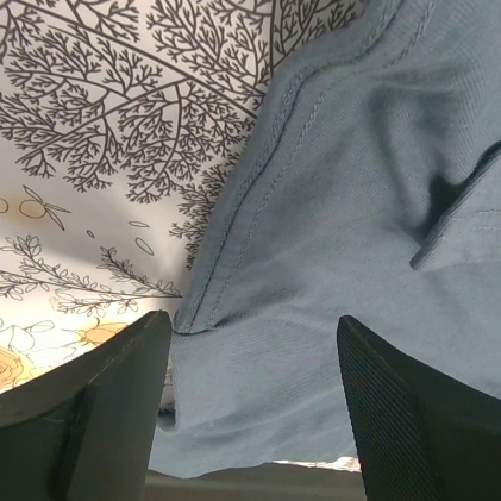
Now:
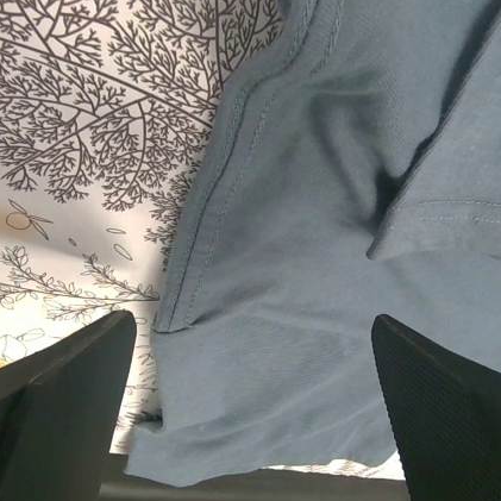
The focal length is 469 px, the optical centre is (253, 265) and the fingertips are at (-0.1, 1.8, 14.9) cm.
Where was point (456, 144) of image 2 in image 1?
out of view
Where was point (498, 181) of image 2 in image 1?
out of view
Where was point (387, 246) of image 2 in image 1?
[435, 257]
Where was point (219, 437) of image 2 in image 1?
[228, 433]
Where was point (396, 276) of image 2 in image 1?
[434, 284]
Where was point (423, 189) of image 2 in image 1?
[481, 198]
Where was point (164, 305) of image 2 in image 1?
[187, 306]
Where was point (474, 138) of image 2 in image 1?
out of view
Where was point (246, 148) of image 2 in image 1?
[294, 142]
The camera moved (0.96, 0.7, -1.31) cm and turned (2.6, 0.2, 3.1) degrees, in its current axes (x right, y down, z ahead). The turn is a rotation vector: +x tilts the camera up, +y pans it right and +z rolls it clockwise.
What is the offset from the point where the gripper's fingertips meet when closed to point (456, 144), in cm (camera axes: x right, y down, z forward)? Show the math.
Same point in image 1: out of view, so can't triangulate
Depth ~ 13.0 cm
Right of the camera = (x - centre x) * depth / focal length = (456 - 253) * 13.0 / 469 = 5.6 cm
Down from the camera = (y - centre y) * depth / focal length = (144 - 265) * 13.0 / 469 = -3.4 cm
Offset = (right, down, depth) - fingertips = (5.6, -3.4, 13.0) - (-0.1, 1.8, 14.9) = (5.7, -5.2, -1.9) cm
Between the fingers? no
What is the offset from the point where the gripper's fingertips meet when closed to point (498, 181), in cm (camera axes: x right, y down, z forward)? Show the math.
Same point in image 1: out of view, so can't triangulate
Depth ~ 14.3 cm
Right of the camera = (x - centre x) * depth / focal length = (498 - 253) * 14.3 / 469 = 7.5 cm
Down from the camera = (y - centre y) * depth / focal length = (181 - 265) * 14.3 / 469 = -2.6 cm
Offset = (right, down, depth) - fingertips = (7.5, -2.6, 14.3) - (-0.1, 1.8, 14.9) = (7.6, -4.4, -0.6) cm
Between the fingers? no
